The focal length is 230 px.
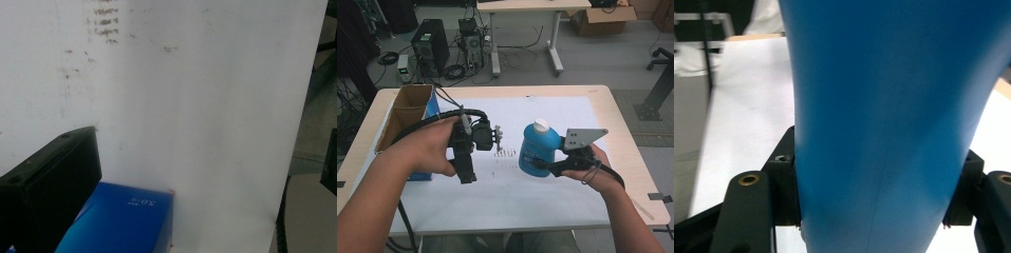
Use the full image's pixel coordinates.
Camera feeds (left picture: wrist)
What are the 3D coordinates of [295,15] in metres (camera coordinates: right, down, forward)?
(0.130, -0.114, 0.221)

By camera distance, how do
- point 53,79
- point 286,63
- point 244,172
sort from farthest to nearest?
point 53,79
point 244,172
point 286,63

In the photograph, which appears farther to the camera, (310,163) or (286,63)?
(310,163)

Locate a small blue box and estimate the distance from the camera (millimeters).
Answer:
(122, 224), 264 millimeters

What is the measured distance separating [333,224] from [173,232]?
102.6 centimetres

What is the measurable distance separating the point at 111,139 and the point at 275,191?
0.225 m

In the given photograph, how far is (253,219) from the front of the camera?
29.8cm

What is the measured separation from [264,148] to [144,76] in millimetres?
168

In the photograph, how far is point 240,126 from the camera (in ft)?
0.874

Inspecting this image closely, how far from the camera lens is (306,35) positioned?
22.4 cm

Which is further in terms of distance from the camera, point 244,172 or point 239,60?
point 244,172

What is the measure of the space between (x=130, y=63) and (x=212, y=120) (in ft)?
0.393

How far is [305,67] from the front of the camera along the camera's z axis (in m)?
0.233

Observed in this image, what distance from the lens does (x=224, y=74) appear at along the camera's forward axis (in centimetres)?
25.4

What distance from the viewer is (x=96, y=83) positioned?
0.294 m

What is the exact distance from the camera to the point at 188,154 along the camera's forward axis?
293 mm

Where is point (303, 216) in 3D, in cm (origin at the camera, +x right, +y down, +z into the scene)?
(62.4, 41.6, 99.9)

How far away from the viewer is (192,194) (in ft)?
1.013
